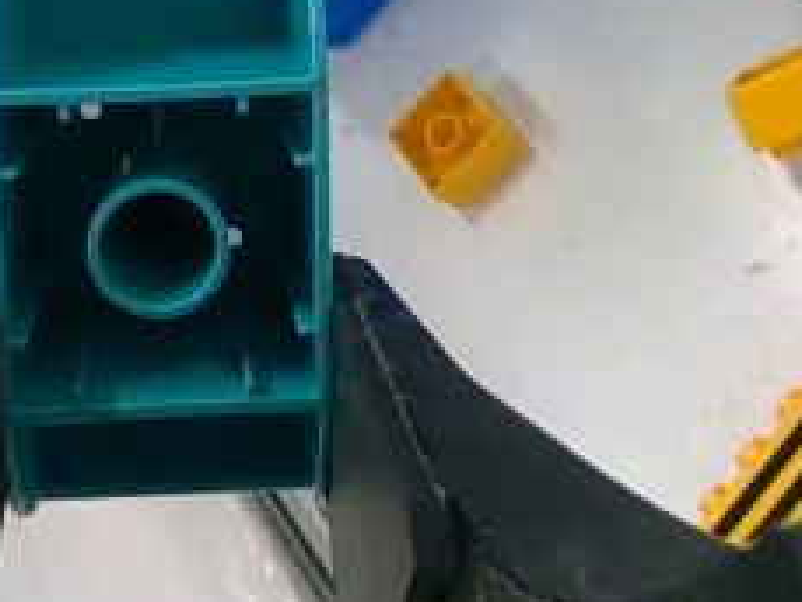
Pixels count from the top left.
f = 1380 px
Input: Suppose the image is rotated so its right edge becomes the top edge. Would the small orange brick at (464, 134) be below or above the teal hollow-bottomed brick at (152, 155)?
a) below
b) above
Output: b)
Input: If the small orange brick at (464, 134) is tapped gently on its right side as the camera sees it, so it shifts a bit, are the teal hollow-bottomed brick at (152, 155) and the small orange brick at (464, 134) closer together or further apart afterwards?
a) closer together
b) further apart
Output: a)
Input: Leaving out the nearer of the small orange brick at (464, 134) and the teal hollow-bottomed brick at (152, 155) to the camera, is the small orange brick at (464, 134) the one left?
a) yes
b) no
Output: a)
